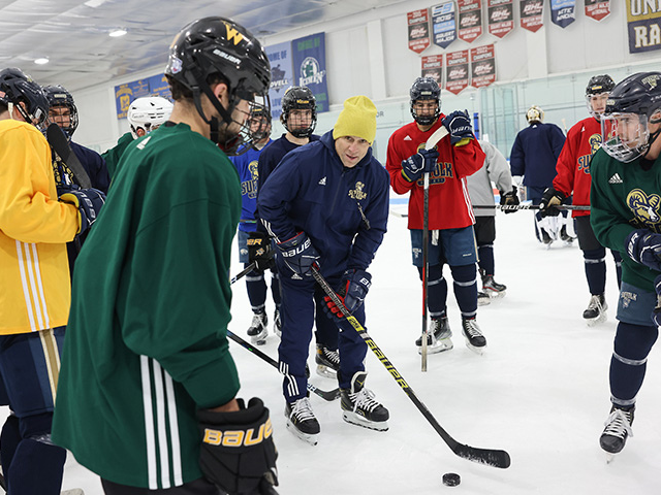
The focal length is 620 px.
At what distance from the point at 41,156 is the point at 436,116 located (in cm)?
221

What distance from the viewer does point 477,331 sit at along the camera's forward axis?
338 cm

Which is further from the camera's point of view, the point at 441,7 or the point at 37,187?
the point at 441,7

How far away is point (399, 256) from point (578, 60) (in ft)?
16.4

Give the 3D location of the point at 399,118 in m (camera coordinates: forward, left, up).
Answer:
(10.49, -1.14, 2.16)

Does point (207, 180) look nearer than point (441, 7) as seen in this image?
Yes

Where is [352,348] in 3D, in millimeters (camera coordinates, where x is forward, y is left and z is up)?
(2621, -92, -421)

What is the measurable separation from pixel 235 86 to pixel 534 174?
16.9ft

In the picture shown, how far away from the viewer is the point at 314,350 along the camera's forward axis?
3650 millimetres

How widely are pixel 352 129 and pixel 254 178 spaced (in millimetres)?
1592

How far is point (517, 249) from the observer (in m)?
6.37

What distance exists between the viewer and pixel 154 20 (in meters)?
10.7

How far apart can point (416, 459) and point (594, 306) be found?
2.02 m

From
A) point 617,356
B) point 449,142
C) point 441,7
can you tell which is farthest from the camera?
point 441,7

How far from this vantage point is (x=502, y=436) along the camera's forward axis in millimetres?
2376

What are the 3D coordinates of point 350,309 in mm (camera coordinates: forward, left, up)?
(2513, -80, -251)

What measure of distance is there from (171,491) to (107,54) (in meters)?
13.9

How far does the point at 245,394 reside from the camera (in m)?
2.99

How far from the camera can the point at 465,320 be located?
11.2ft

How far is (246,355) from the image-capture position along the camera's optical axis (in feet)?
11.9

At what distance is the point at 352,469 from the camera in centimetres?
221

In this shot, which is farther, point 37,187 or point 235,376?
point 37,187

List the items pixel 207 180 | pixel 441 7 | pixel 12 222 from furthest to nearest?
pixel 441 7 → pixel 12 222 → pixel 207 180
